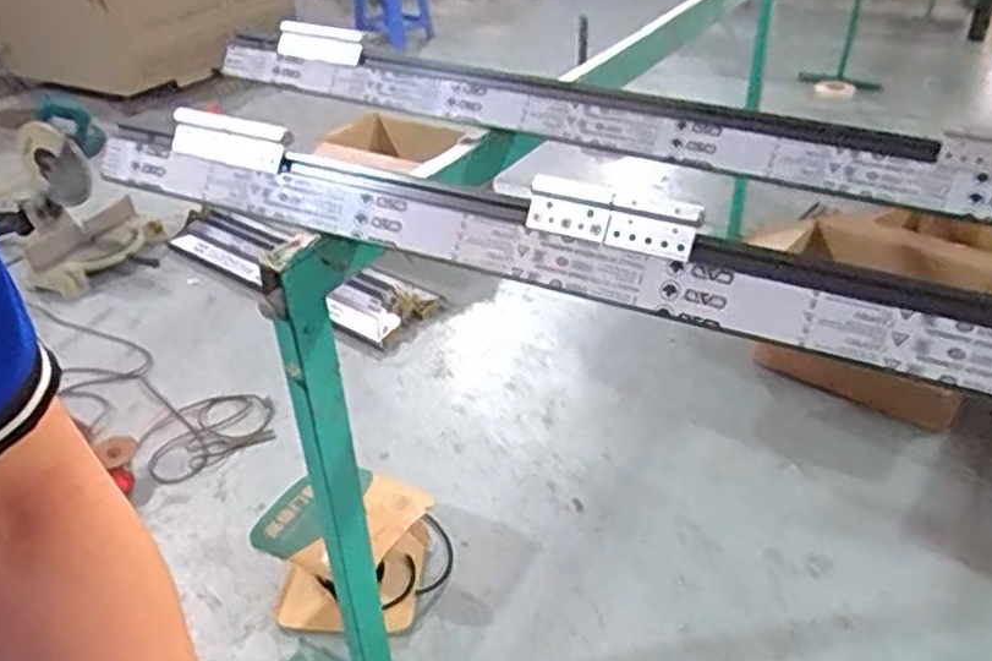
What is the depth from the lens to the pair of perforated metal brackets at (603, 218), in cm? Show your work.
Edges: (528, 198), (696, 236)
Real size parallel to the image plane ≈ 15.5 cm
Apparent size = √((696 - 528)² + (236 - 198)²) = 172 px
Focal length ≈ 810 px
Depth = focal length · real size / apparent size = 810 · 15.5 / 172 = 73.0 cm
